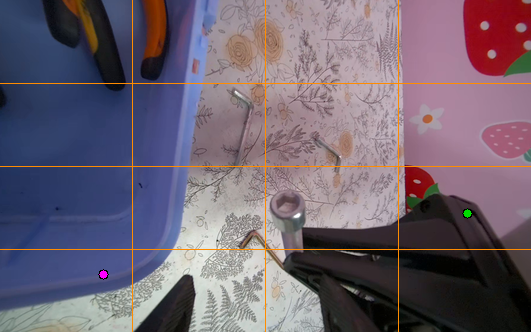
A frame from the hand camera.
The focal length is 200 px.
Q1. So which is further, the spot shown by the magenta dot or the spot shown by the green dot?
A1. spot shown by the green dot

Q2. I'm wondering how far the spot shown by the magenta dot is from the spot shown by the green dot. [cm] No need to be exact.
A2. 18

